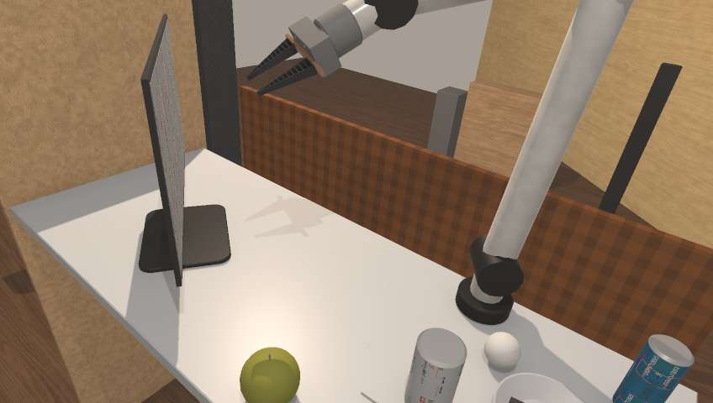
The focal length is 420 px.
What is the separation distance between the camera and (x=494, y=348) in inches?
25.77

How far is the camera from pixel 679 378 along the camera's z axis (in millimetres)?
557

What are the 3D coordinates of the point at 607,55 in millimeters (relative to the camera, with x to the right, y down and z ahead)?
(321, -187, 542)

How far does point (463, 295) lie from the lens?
2.516 ft

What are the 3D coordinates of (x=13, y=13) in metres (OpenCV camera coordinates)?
(-0.671, -0.369, 0.826)

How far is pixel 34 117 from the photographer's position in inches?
36.20

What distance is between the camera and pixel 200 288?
77.5 centimetres

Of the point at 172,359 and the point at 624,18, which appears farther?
the point at 172,359

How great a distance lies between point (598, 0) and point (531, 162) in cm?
21.9

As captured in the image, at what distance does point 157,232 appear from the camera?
0.894m

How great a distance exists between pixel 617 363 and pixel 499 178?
0.407 metres

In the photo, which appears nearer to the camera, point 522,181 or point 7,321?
point 522,181

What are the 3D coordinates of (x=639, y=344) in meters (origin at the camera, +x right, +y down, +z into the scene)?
(0.577, 0.293, 0.863)

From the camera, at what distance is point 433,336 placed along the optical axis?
563 millimetres

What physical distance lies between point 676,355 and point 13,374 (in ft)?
6.505

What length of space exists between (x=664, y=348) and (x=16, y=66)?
123.5 cm

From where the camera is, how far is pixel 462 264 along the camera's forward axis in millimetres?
1063

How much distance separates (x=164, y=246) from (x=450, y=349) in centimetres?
60.4

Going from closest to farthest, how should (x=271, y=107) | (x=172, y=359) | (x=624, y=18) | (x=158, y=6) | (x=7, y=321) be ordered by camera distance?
(x=624, y=18) < (x=172, y=359) < (x=158, y=6) < (x=271, y=107) < (x=7, y=321)

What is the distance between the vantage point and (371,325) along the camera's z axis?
732mm

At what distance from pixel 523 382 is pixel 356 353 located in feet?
0.838

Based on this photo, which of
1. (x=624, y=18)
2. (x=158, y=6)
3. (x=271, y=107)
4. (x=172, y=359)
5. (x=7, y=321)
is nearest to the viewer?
(x=624, y=18)

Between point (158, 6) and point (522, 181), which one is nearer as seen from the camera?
point (522, 181)
